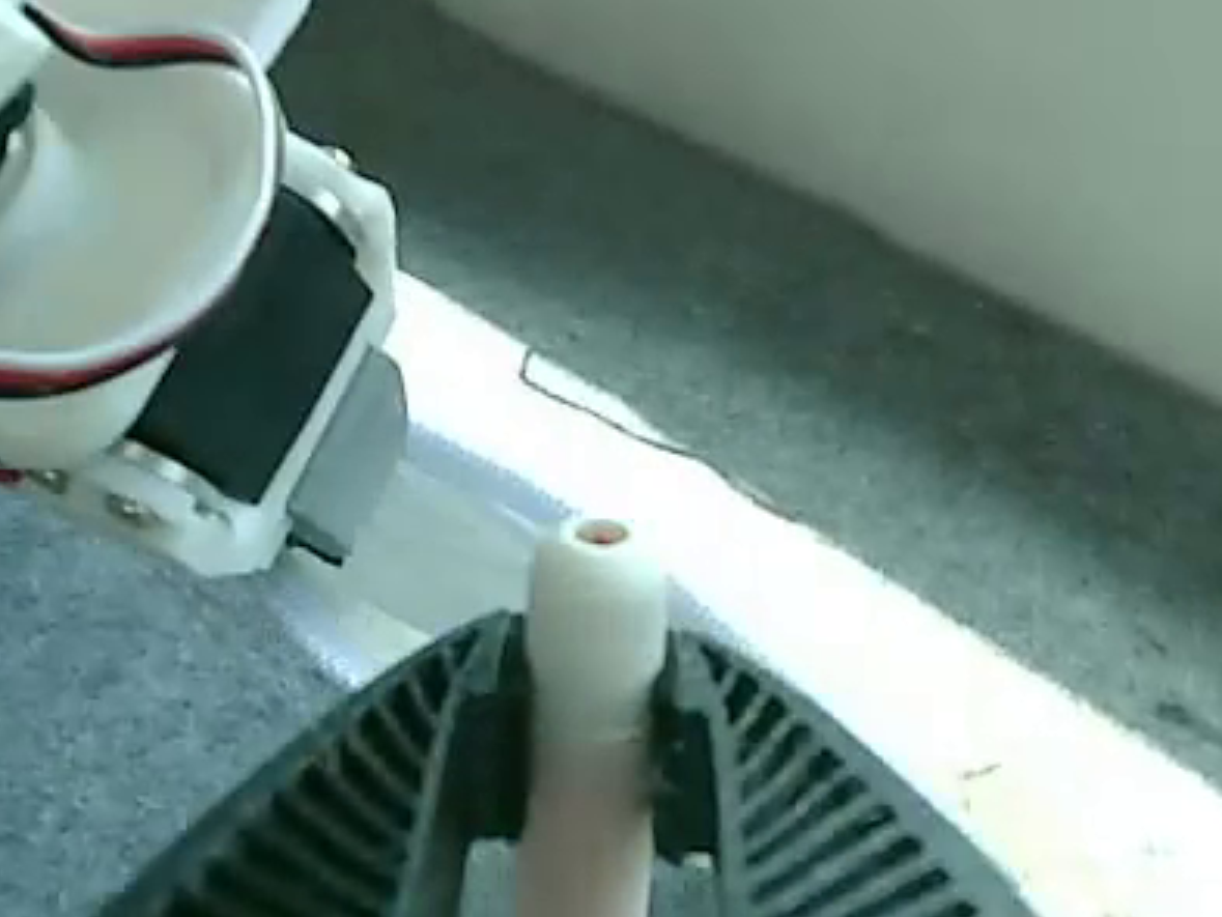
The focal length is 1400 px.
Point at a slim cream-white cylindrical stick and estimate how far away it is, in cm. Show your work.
Location: (592, 585)
Opposite edges: (523, 828), (650, 833)
Apparent size = sqrt((650 - 523)^2 + (833 - 828)^2) = 127 px
Actual size ≈ 1.1 cm
Depth = focal length * actual size / apparent size = 1400 * 1.1 / 127 = 12.1 cm
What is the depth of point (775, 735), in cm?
11.0
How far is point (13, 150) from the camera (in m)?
0.14
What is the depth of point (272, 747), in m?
0.40
